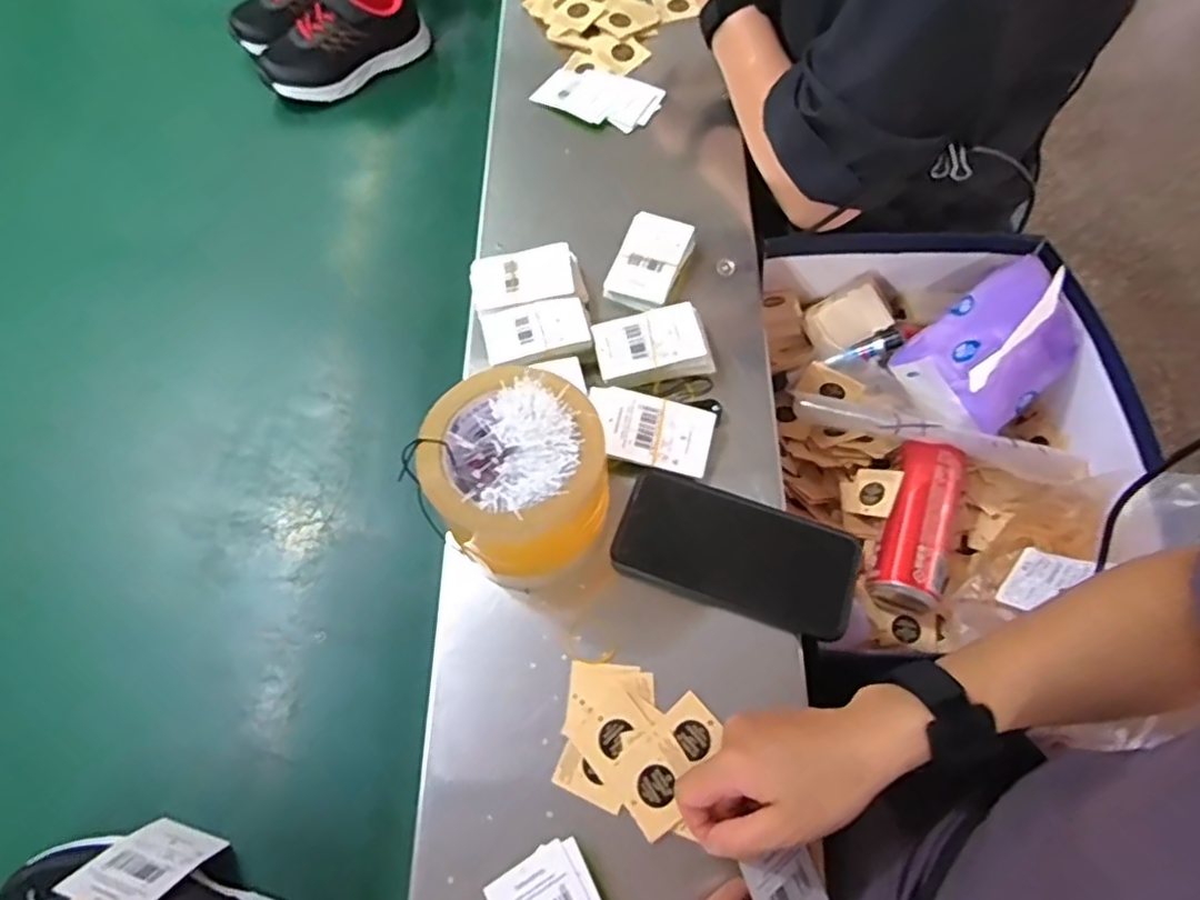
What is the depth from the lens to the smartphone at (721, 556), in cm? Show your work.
Edges: (621, 517), (853, 597)
Physical size across the line of sight ≈ 16.5 cm
Size in pixels = sqrt((853 - 621)^2 + (597 - 517)^2) = 245 px
Focal length ≈ 690 px
Depth = focal length * physical size / size in pixels = 690 * 16.5 / 245 = 46.5 cm
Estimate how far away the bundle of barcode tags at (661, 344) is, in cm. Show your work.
Edges: (597, 363), (706, 336)
Physical size across the line of sight ≈ 8.5 cm
Size in pixels = sqrt((706 - 597)^2 + (363 - 336)^2) = 112 px
Depth = focal length * physical size / size in pixels = 690 * 8.5 / 112 = 52.4 cm
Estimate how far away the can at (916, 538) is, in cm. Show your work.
Edges: (940, 444), (898, 611)
Physical size across the line of sight ≈ 14.5 cm
Size in pixels = sqrt((940 - 898)^2 + (611 - 444)^2) = 172 px
Depth = focal length * physical size / size in pixels = 690 * 14.5 / 172 = 58.2 cm
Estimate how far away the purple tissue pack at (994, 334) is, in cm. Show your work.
Edges: (909, 395), (1062, 270)
Physical size across the line of sight ≈ 17.1 cm
Size in pixels = sqrt((1062 - 909)^2 + (395 - 270)^2) = 198 px
Depth = focal length * physical size / size in pixels = 690 * 17.1 / 198 = 59.6 cm
